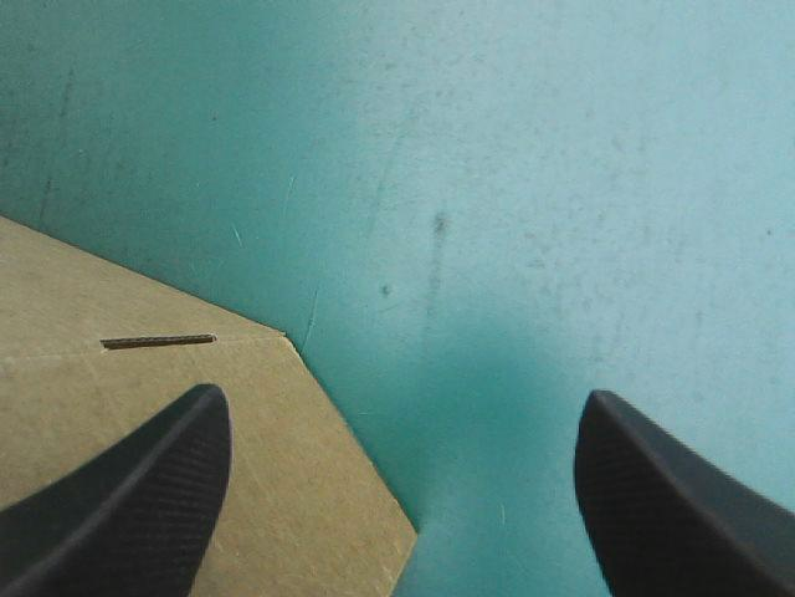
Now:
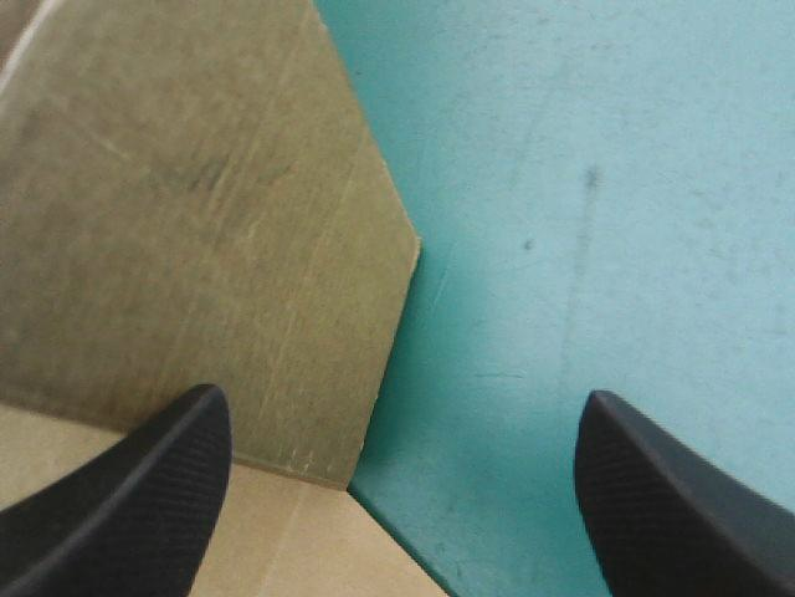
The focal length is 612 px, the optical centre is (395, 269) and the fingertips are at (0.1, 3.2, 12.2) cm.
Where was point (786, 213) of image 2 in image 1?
[605, 251]
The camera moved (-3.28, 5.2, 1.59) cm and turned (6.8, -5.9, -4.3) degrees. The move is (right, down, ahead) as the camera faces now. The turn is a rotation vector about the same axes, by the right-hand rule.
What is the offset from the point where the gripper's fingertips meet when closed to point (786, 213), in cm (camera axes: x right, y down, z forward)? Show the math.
Same point in image 1: (605, 251)
Lens distortion: small
With the camera's turn undone = (605, 251) rotated by (-6.8, 5.9, 4.3) degrees = (678, 344)
Disparity in y = 344 − 213 = 131 px
Pixels from centre = 344 − 269 = 75 px
Depth = (focal length × move down − pixels from centre × move ahead) ÷ disparity = (612 × 5.2 − 75 × 1.59) ÷ 131 = (3182.4 − 119.25) ÷ 131 = 3063.15 ÷ 131 = 23.4 cm
Right of the camera ≈ 14.8 cm
Down from the camera ≈ -2.1 cm
From the fingertips = (right, down, depth) − fingertips = (14.8, -2.1, 23.4) − (0.1, 3.2, 12.2) = (14.7, -5.3, 11.2) cm
Between the fingers? no
